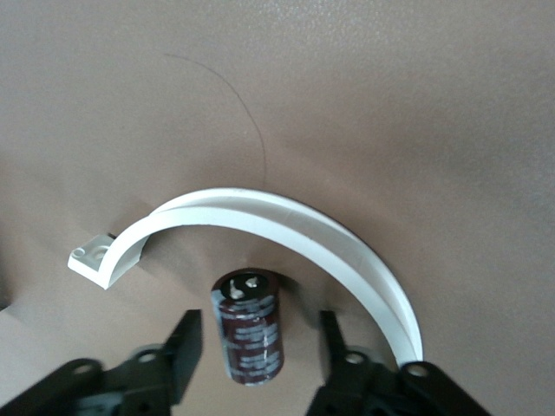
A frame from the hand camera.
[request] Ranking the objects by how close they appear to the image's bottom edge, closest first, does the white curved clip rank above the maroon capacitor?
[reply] no
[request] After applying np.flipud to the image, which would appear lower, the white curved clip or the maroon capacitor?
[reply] the white curved clip
